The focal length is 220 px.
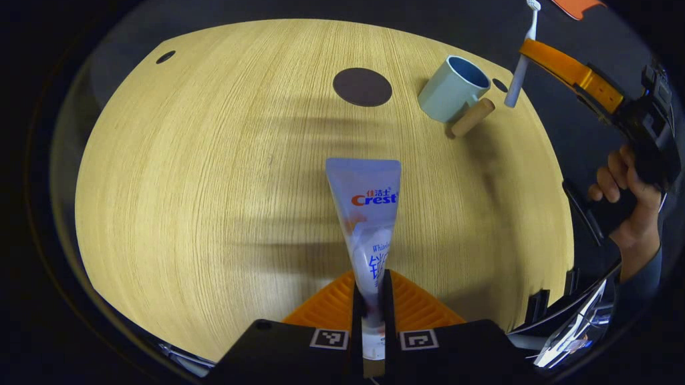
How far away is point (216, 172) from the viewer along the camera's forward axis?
0.234 m

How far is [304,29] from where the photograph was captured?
344 millimetres

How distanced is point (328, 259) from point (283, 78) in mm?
306

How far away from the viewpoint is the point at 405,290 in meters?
0.109

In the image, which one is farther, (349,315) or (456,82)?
(456,82)

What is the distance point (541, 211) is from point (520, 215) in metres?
0.088

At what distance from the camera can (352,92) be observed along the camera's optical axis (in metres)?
0.295

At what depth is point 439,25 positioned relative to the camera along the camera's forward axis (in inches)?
14.63

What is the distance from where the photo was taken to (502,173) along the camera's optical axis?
0.972ft

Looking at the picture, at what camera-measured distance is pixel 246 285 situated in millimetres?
204

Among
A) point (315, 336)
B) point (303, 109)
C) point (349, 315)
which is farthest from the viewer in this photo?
point (303, 109)

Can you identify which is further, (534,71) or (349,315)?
(534,71)

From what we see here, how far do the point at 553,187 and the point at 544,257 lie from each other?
0.196m

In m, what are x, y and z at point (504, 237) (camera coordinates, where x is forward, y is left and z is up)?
(0.262, -0.254, -0.087)

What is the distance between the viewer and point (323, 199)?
245 millimetres

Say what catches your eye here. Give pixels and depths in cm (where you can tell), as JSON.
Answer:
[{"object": "pale blue cup", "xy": [452, 88], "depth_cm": 23.6}, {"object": "white toothpaste tube", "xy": [367, 217], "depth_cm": 11.2}, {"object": "toothbrush", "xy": [522, 60]}, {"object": "dark round coaster", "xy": [362, 87], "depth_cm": 30.1}, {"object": "wooden desktop", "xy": [200, 163], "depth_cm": 23.3}]

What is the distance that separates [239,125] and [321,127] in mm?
115

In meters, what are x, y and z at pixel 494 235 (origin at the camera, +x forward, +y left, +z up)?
(0.260, -0.227, -0.080)
